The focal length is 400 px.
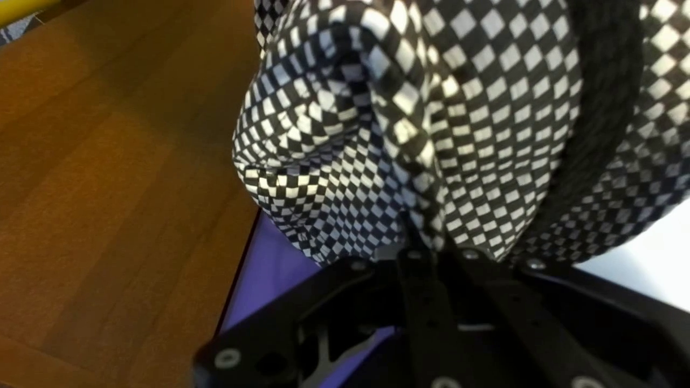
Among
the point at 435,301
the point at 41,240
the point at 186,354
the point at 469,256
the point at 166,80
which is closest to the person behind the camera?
the point at 435,301

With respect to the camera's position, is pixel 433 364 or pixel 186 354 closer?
pixel 433 364

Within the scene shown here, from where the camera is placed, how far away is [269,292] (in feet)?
1.733

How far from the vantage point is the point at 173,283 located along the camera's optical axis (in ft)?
1.624

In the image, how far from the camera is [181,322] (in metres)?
0.482

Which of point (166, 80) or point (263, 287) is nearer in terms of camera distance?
point (263, 287)

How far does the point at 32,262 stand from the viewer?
0.383 m

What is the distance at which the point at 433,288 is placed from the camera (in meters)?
0.103

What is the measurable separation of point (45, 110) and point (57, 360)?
10.94 inches

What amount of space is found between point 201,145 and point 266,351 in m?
0.596

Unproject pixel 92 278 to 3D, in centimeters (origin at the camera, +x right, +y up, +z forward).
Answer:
(-27.1, -8.9, 42.1)

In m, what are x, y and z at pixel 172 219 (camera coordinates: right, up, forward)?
(-0.234, -0.032, 0.532)

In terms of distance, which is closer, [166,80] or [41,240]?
[41,240]

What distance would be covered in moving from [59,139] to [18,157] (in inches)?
1.92

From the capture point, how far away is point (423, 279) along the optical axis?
0.109 m

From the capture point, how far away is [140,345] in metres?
0.433

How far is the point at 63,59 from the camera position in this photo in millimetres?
503

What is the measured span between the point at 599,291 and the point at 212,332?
49.3 cm

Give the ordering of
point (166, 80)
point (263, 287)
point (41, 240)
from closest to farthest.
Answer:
1. point (41, 240)
2. point (263, 287)
3. point (166, 80)

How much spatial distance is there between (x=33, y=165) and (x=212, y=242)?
22.8 centimetres

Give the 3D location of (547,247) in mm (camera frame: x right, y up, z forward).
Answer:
(98, -25, 193)

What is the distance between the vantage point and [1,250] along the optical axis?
1.210ft
